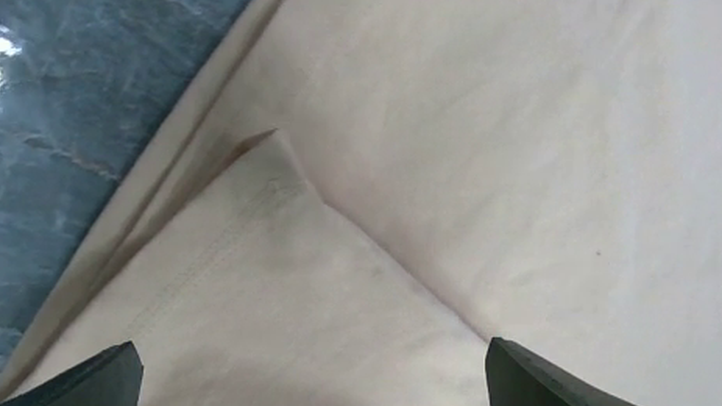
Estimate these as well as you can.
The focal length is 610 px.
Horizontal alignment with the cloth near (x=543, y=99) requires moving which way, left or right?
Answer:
right
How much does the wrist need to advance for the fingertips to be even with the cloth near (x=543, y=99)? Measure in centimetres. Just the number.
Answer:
12.3
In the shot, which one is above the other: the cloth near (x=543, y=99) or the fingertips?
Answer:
the cloth near (x=543, y=99)
